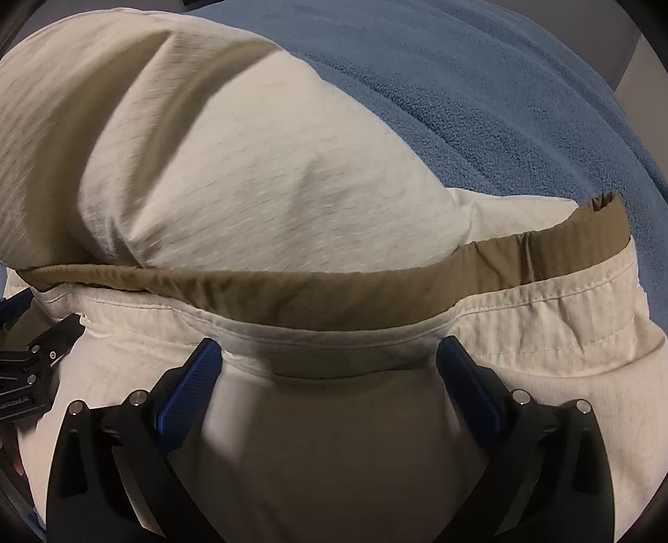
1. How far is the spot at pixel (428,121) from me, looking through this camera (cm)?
Approximately 15.0 centimeters
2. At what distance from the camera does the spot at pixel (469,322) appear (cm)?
Approximately 10.6 centimeters
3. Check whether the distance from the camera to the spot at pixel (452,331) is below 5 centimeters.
Nope
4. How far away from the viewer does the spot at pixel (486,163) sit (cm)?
Approximately 13.7 centimeters
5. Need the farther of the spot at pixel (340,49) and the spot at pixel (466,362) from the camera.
The spot at pixel (340,49)
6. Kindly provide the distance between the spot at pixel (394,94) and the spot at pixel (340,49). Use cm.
Approximately 9.1 centimeters
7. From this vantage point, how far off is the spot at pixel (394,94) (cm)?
Approximately 15.9 centimeters
